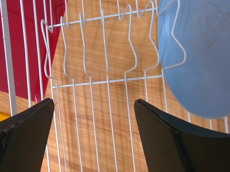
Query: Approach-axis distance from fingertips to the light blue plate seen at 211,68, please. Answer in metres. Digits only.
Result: 0.037
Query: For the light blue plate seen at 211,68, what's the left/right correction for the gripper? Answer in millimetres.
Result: right: 126
